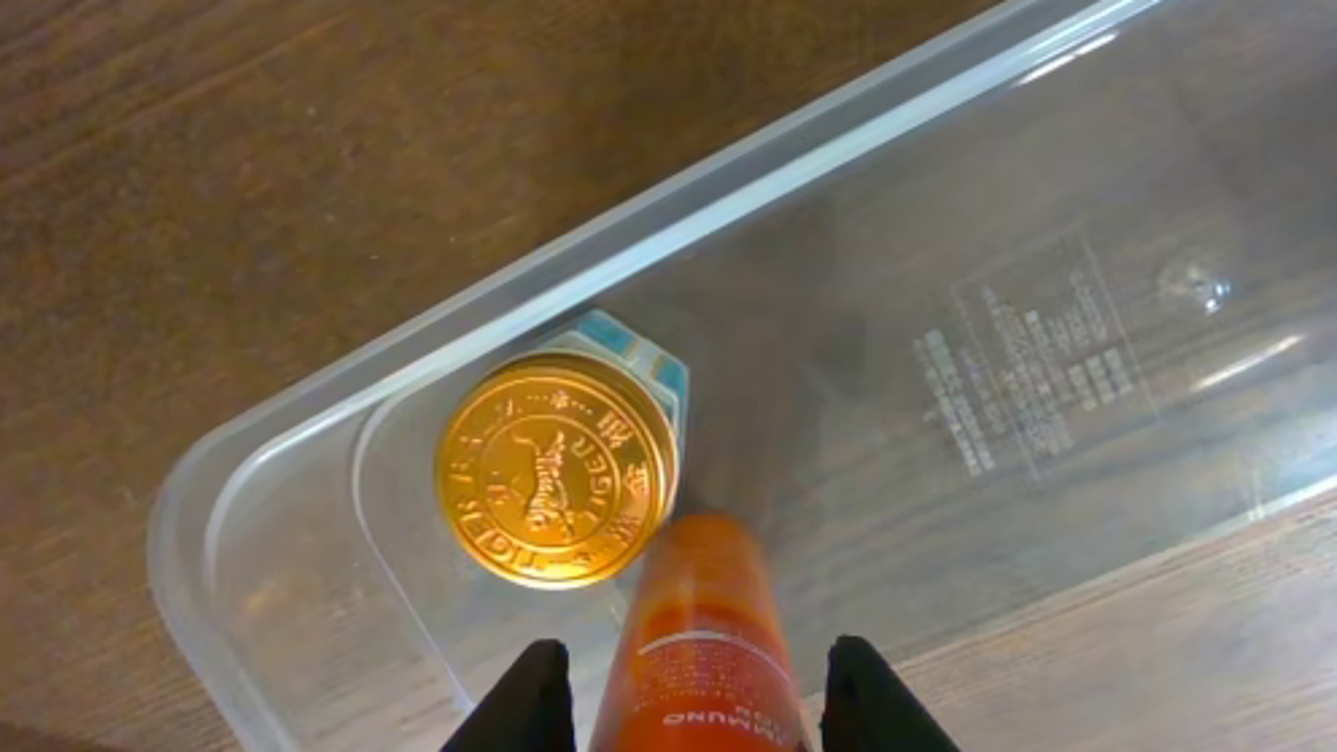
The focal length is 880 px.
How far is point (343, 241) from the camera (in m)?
0.192
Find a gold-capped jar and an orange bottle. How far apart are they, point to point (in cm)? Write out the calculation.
Gold-capped jar: pixel (553, 470), depth ≈ 14.5 cm
Orange bottle: pixel (702, 597), depth ≈ 12.3 cm
Gap across the image ≈ 2.9 cm
Depth gap = 14.5 - 12.3 = 2.2 cm
Distance = sqrt(gap across the image^2 + depth gap^2) = sqrt(2.9^2 + 2.2^2) = 3.6 cm
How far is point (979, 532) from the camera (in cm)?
20.0
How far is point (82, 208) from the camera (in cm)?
19.3
